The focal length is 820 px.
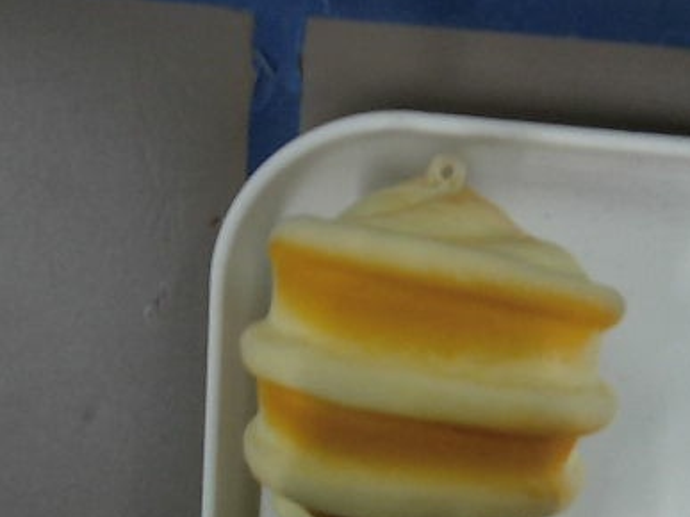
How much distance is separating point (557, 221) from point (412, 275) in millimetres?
44

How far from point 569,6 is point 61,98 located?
9.9cm

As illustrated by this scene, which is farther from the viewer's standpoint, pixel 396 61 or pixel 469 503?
pixel 396 61

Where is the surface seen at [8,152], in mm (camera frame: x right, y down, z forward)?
(-67, -21, 165)

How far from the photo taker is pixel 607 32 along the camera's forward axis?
15.5 cm

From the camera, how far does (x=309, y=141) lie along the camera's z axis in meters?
0.150

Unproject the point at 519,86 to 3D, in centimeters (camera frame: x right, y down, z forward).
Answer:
(3.3, -3.3, 15.8)

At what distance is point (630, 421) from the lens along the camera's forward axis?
17.5 cm

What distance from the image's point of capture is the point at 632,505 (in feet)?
0.591

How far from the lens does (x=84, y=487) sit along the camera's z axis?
0.185 meters

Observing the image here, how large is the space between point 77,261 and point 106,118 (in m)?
0.030

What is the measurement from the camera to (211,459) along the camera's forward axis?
0.169 meters

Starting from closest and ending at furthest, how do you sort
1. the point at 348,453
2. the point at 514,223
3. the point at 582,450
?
the point at 348,453
the point at 514,223
the point at 582,450

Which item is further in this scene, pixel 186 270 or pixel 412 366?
pixel 186 270

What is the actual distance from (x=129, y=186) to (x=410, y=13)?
6.5cm

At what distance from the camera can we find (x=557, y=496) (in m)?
0.142

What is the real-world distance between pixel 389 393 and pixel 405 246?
0.024 metres

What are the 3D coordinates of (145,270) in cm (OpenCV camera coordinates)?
(-4.1, 0.2, 17.1)

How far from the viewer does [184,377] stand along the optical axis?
0.581 ft

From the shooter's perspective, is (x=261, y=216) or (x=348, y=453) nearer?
(x=348, y=453)

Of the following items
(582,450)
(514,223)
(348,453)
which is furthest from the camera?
(582,450)

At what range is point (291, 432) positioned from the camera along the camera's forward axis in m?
0.137

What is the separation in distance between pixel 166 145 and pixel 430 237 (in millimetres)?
57
